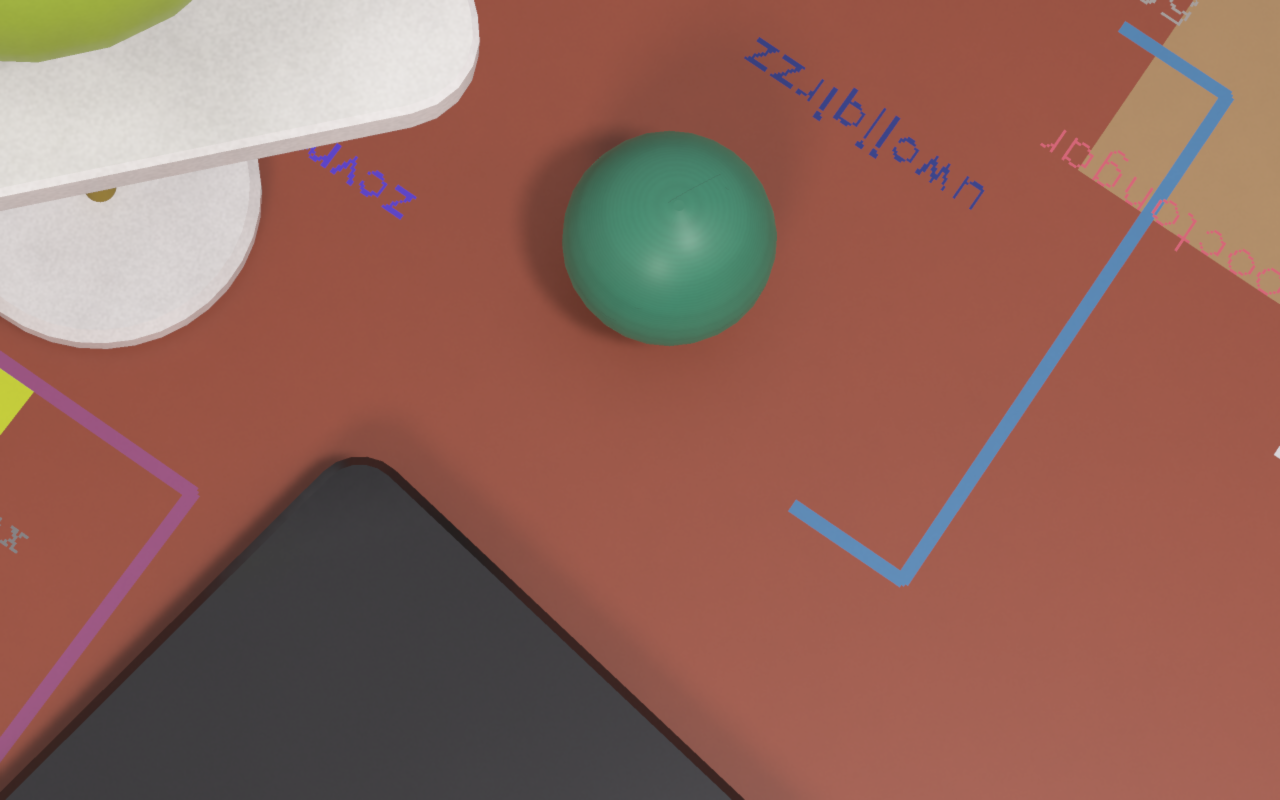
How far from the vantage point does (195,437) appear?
56.3 centimetres

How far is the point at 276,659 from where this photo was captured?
54.2 centimetres

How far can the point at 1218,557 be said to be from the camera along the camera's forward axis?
57.2 centimetres

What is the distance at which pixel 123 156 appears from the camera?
43.3cm

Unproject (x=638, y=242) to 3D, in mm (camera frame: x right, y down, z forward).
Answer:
(0, -28, 540)

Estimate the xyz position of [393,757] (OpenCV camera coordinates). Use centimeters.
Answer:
(-4.4, 6.4, 53.9)

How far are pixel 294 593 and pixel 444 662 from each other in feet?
0.098

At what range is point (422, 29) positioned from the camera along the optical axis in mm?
441

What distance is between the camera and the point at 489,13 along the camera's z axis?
1.930 feet

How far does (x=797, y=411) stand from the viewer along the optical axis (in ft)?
1.880

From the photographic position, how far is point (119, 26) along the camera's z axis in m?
0.402

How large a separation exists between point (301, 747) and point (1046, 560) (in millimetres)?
145

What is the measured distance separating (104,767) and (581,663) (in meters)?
0.087

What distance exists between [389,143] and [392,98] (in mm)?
143

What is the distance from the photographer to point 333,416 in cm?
56.6

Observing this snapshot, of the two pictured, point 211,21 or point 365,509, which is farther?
point 365,509

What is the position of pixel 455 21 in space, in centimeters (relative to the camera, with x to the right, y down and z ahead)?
(-2.7, -5.6, 44.2)

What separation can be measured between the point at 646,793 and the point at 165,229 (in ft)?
0.455

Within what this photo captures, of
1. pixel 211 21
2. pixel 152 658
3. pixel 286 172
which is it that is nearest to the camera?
pixel 211 21

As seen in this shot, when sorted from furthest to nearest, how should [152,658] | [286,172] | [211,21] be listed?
[286,172]
[152,658]
[211,21]

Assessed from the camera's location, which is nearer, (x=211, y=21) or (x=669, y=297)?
(x=211, y=21)

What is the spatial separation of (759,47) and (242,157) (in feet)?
0.575

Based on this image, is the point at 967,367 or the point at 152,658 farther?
the point at 967,367
